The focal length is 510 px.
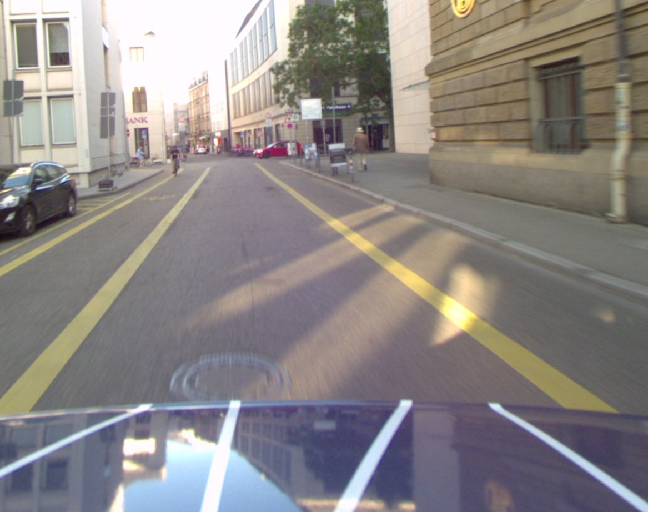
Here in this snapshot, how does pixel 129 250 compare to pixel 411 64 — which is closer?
pixel 129 250

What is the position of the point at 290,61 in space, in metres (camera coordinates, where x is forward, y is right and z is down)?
(38.57, -2.74, -15.53)

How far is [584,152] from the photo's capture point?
9.18 m

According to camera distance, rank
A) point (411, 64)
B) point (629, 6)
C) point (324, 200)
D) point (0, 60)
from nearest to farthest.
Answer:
point (629, 6) → point (324, 200) → point (0, 60) → point (411, 64)

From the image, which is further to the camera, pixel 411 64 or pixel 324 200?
pixel 411 64

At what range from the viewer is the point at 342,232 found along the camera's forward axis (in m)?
9.34

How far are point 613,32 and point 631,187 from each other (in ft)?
7.37

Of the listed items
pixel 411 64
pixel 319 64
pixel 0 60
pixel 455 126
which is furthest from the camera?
pixel 319 64

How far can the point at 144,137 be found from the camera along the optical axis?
148 ft

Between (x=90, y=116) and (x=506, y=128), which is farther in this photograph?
(x=90, y=116)

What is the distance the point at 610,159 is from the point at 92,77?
1968 cm

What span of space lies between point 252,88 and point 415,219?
61.8 metres

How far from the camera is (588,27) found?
8.00 metres

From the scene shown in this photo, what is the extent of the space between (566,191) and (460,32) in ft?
17.1

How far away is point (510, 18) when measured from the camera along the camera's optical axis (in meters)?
10.1

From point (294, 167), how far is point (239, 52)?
52844 millimetres

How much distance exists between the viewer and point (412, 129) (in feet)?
100

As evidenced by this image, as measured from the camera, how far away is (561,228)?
28.1 ft

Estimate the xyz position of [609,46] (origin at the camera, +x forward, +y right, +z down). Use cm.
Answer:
(781, 413, -314)

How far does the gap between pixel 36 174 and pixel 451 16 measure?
421 inches

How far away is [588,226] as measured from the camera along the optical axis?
8.43m

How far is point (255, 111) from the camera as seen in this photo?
66592mm

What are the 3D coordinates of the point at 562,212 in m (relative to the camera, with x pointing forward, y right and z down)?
(9.58, 3.97, -0.85)
